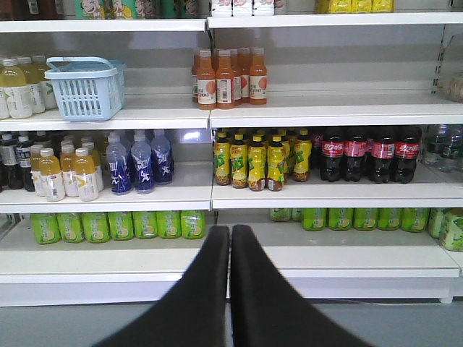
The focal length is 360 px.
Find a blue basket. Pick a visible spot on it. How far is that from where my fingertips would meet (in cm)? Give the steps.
Where the fingertips would meet: at (230, 251), depth ≈ 12.0 cm
Blue basket: at (84, 90), depth ≈ 108.3 cm
Ahead = object depth − fingertip depth = 108.3 − 12.0 = 96.3 cm
Right of the fingertips ≈ -43.9 cm
Down from the fingertips ≈ -25.0 cm
Total distance = √(ahead² + right² + down²) = √(96.3² + (-43.9)² + (-25.0)²) = 108.7 cm
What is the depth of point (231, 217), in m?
1.444
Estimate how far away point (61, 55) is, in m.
1.423
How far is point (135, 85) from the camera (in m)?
1.463
